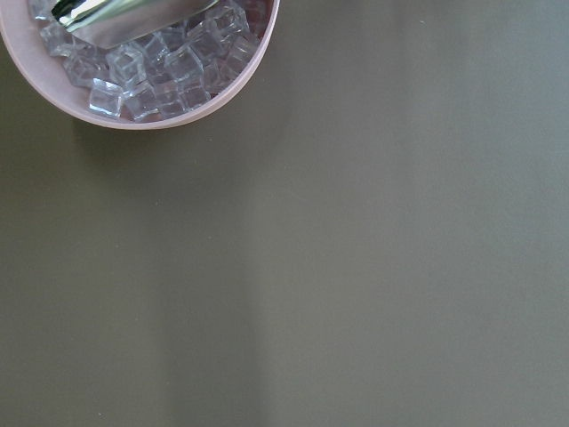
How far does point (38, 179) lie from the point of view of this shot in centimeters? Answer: Judging by eye, point (38, 179) is 37.3 cm from the camera.
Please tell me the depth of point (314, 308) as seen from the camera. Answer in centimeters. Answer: The depth of point (314, 308) is 36.6 cm.
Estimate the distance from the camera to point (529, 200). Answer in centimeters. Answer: The estimated depth of point (529, 200) from the camera is 35.5 cm.
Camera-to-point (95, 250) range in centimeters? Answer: The range from the camera to point (95, 250) is 37.3 cm.
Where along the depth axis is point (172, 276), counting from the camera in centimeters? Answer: The distance between the lens and point (172, 276) is 37.0 cm.
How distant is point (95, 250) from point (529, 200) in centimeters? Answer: The direct distance between point (529, 200) and point (95, 250) works out to 38.6 cm.
